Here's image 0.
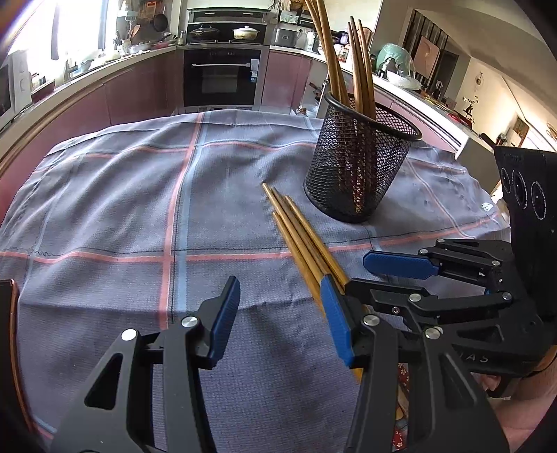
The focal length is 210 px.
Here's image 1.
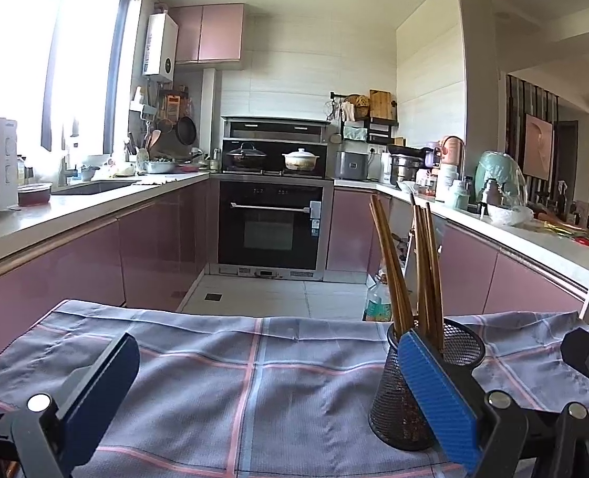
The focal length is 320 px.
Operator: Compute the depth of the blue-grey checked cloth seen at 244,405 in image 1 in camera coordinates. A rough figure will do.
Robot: 0.27 meters
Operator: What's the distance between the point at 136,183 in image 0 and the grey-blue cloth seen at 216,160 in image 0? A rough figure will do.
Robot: 0.09 meters
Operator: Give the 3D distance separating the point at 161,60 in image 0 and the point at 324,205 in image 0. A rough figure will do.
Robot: 1.81 meters
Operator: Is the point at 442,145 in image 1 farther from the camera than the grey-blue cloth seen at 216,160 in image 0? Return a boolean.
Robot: true
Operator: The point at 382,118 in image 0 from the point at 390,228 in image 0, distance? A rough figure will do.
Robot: 0.11 meters
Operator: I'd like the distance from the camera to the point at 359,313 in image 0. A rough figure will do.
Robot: 0.08 meters
